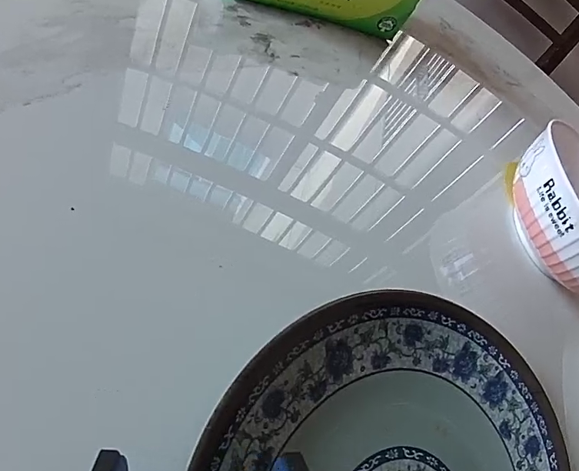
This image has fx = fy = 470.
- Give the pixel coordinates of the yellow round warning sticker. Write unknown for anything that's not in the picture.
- unknown
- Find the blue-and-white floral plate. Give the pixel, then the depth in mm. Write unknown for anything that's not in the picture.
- <429, 389>, 184 millimeters
